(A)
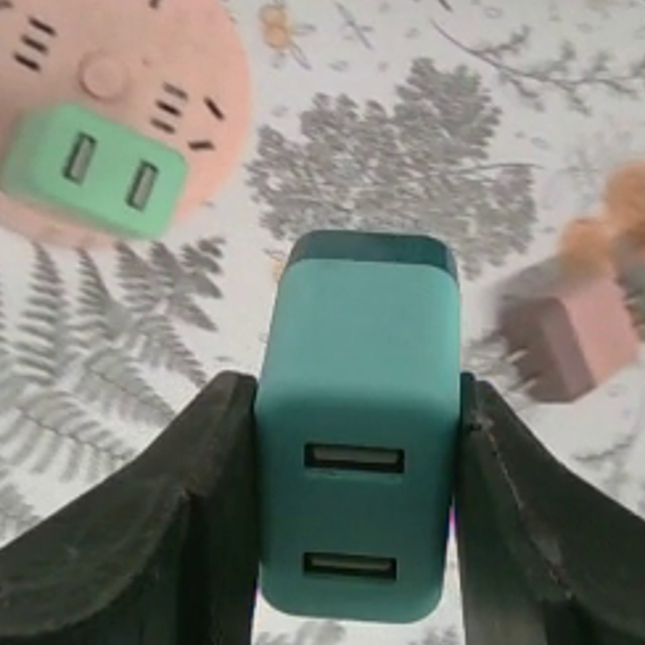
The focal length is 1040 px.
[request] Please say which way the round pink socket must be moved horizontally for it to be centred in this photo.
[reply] right
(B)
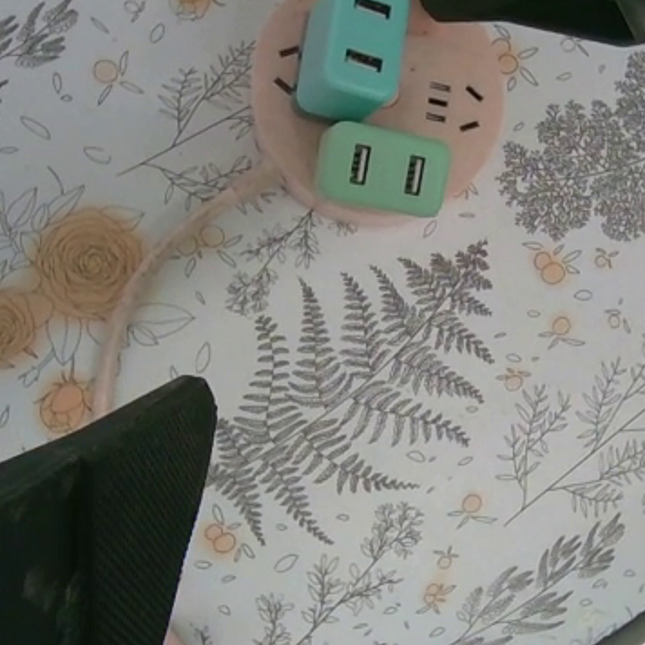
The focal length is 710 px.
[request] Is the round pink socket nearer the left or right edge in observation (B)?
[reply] right
